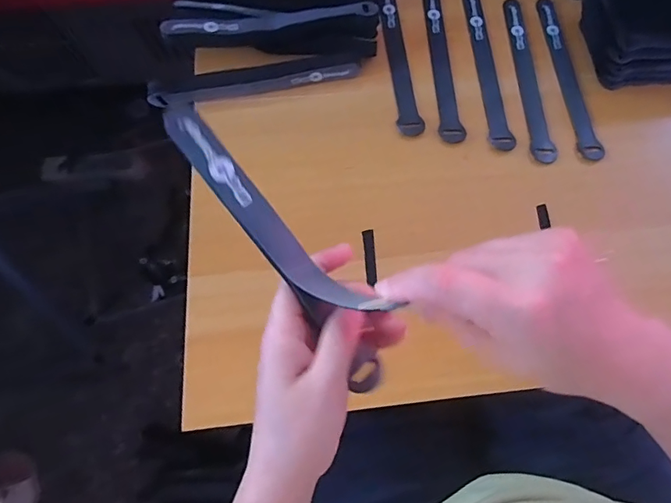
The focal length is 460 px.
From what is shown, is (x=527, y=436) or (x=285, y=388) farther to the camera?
(x=527, y=436)

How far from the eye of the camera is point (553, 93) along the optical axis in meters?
0.445

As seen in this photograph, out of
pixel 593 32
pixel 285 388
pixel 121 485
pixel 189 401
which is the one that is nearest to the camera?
pixel 285 388

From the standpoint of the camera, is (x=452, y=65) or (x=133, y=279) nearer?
(x=452, y=65)

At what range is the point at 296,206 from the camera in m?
0.426

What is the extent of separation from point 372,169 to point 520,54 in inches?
8.37

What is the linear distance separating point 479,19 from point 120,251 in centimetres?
75.8

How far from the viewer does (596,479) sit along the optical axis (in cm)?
37.5

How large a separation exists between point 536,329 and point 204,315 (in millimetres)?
300

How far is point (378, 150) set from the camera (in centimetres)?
44.2

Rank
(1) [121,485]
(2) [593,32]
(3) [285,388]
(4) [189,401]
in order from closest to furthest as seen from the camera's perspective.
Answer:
(3) [285,388], (4) [189,401], (2) [593,32], (1) [121,485]

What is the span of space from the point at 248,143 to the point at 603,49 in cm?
35.8

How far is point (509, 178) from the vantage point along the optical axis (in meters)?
0.423

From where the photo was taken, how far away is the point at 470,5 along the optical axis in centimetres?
49.5

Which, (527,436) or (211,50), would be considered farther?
(211,50)

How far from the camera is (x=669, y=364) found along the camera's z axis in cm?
22.4

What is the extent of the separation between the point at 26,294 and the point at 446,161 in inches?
26.13

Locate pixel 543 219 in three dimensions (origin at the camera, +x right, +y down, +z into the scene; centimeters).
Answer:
(19.4, -3.0, 40.4)

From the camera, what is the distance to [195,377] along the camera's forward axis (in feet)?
1.319

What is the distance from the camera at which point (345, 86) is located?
0.470 metres

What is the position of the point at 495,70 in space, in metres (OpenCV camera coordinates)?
(0.170, -0.191, 0.461)

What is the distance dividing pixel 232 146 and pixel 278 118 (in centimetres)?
5.3

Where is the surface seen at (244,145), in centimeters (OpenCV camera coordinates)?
(-8.0, -9.9, 44.1)
